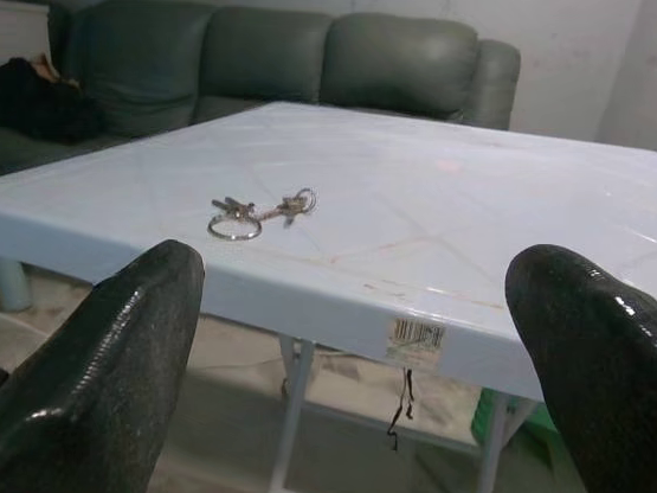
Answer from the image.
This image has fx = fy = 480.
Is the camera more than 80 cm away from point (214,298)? No.
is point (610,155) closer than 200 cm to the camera Yes.
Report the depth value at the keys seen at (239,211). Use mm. 402
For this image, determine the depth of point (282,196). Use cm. 45.0
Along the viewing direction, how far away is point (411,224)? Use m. 0.421
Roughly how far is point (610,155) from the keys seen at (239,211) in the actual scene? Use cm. 70.7
